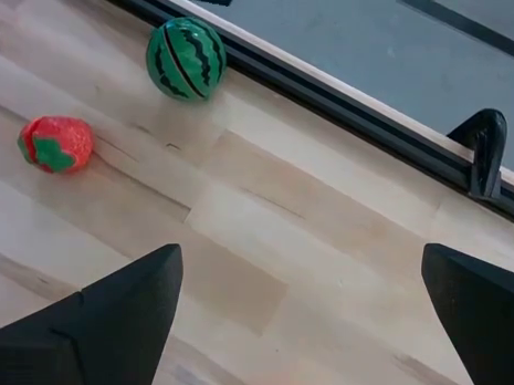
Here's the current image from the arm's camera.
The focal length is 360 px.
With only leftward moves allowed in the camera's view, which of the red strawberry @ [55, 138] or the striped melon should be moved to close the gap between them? the striped melon
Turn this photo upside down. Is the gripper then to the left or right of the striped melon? left
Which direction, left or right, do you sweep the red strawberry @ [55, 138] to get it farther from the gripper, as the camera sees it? left
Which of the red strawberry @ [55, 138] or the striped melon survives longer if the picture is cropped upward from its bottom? the striped melon
